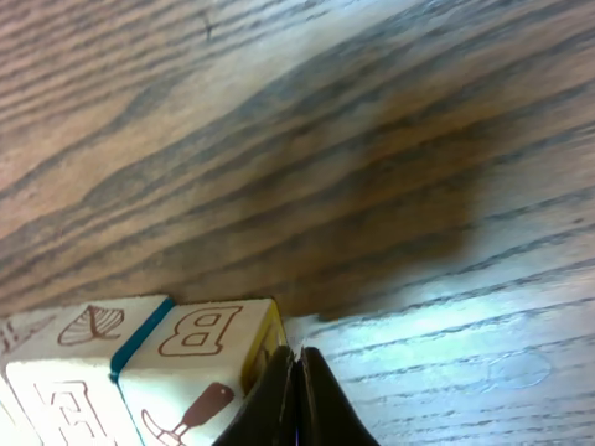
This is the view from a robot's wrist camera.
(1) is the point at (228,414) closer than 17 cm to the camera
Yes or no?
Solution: Yes.
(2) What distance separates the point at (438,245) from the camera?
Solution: 9.5 cm.
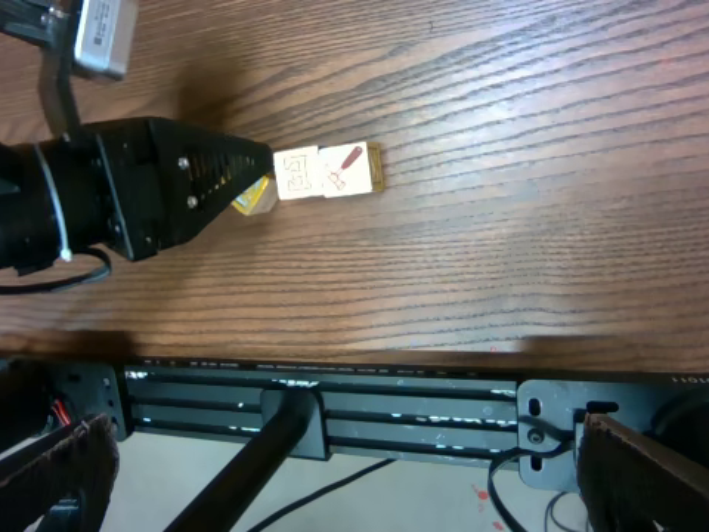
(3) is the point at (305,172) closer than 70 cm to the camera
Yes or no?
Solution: Yes.
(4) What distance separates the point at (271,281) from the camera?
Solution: 35.1 cm.
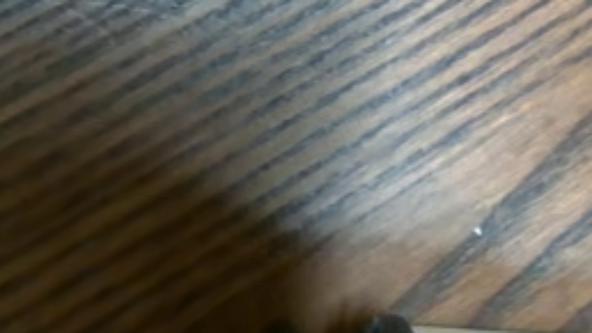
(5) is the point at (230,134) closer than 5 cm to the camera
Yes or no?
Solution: No.
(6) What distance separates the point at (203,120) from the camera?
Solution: 9.3 cm.
